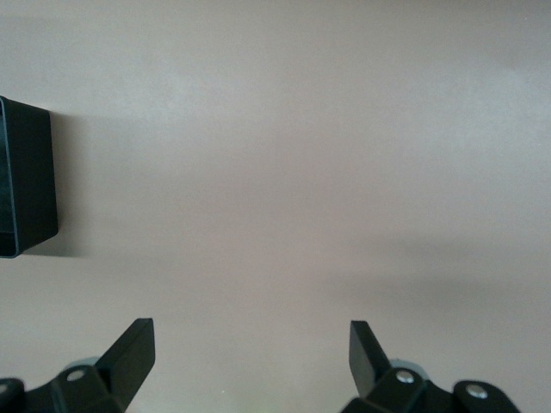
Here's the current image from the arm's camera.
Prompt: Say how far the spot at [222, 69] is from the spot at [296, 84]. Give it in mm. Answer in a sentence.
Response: A straight line from the spot at [222, 69] to the spot at [296, 84] would be 122 millimeters long.

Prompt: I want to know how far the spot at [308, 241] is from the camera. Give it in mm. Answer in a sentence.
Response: The spot at [308, 241] lies at roughly 576 millimeters from the camera.

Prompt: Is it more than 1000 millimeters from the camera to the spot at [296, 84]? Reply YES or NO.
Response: NO

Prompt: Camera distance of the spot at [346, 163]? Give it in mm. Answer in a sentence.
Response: The range from the camera to the spot at [346, 163] is 550 millimeters.

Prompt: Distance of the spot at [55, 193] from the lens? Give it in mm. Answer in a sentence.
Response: The estimated depth of the spot at [55, 193] from the camera is 585 millimeters.

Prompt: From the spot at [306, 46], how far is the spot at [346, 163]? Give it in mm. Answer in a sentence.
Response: A straight line from the spot at [306, 46] to the spot at [346, 163] would be 196 millimeters long.

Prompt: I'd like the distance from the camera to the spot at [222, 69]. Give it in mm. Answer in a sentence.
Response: The distance between the lens and the spot at [222, 69] is 536 millimeters.

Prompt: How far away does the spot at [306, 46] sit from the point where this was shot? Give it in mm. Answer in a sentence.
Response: The z-distance from the camera to the spot at [306, 46] is 524 millimeters.

